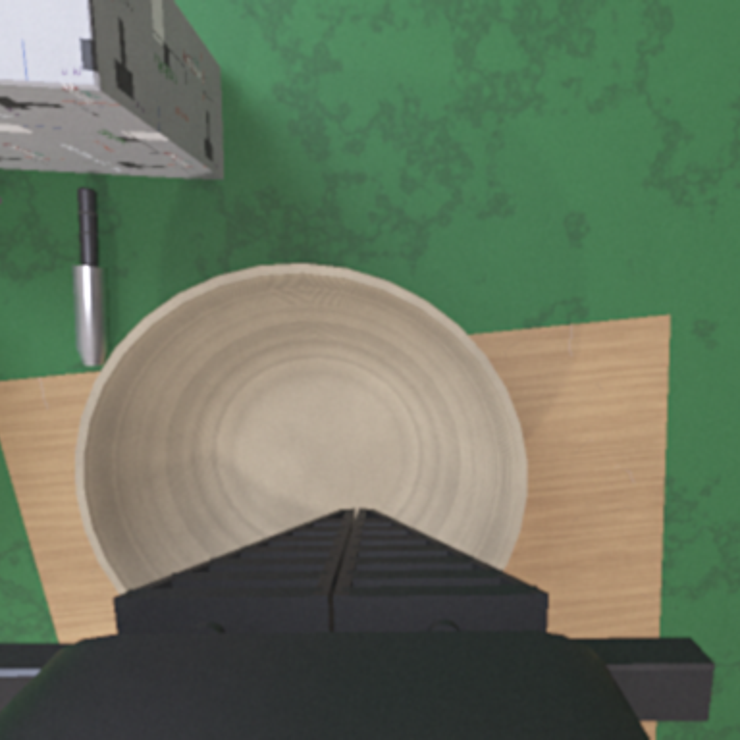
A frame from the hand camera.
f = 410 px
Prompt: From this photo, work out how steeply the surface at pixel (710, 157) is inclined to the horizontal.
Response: about 0 degrees

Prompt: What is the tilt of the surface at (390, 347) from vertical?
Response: about 50 degrees

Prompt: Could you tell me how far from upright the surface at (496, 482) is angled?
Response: about 35 degrees

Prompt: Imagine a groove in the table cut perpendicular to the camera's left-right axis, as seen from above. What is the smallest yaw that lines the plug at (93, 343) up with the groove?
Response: about 0 degrees

